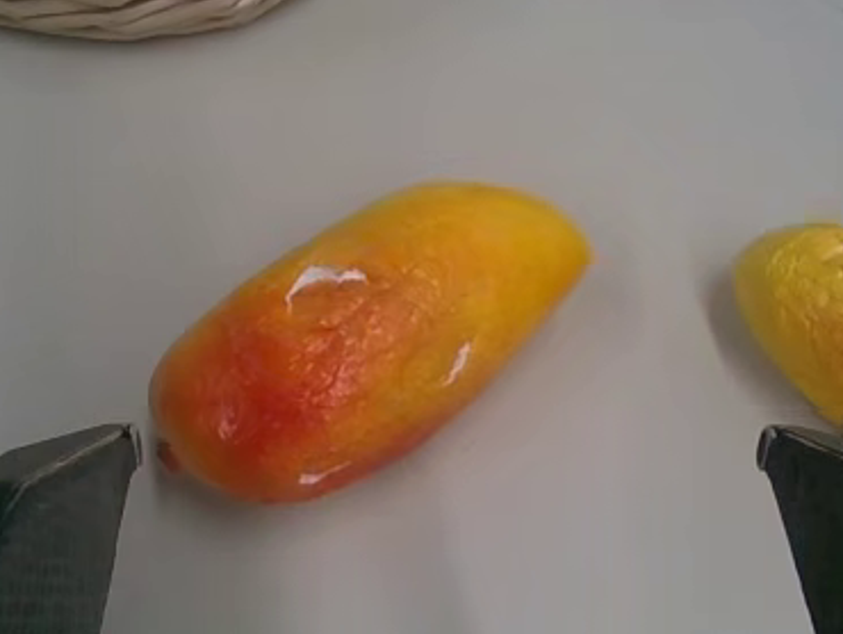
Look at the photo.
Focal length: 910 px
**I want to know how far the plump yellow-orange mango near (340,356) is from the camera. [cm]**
19.8 cm.

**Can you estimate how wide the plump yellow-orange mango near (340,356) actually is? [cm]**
5.3 cm.

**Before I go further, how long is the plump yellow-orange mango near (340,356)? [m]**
0.110 m.

